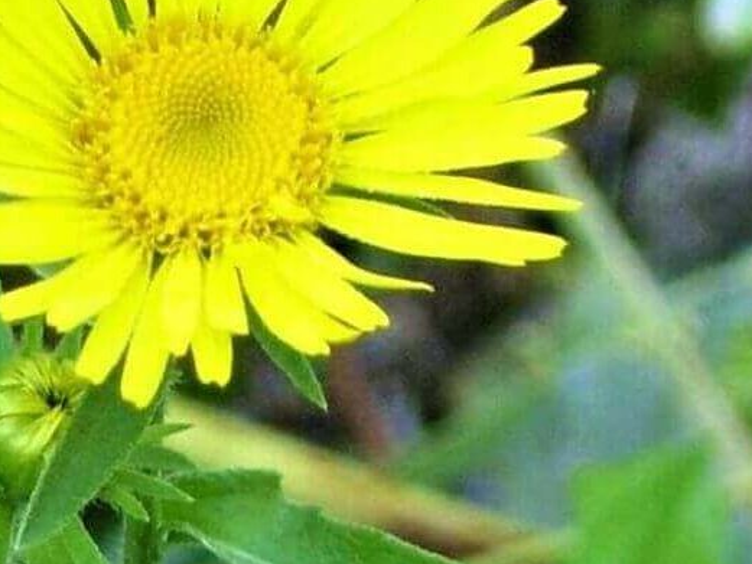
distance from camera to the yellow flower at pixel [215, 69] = 140mm
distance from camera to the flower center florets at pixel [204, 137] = 136mm
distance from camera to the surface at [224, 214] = 134mm
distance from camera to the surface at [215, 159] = 135mm
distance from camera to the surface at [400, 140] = 135mm
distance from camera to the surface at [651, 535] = 192mm
